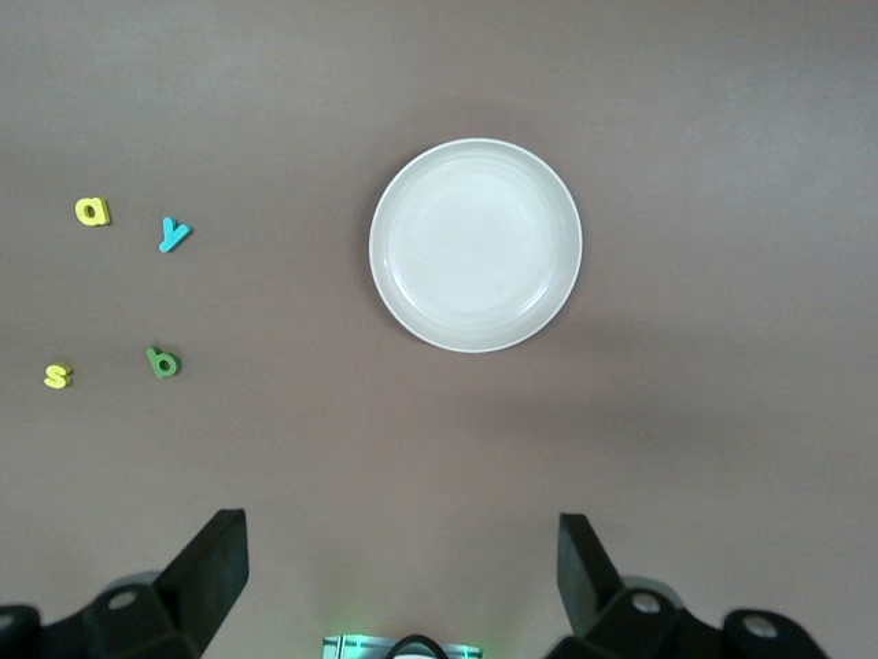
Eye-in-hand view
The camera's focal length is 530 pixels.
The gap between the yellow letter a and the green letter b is 12 cm.
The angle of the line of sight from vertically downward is 16 deg.
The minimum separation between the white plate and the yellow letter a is 24 cm.
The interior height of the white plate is 2 cm.
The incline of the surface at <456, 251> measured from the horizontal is 1 deg.
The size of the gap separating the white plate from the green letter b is 22 cm.
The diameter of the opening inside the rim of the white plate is 19 cm.
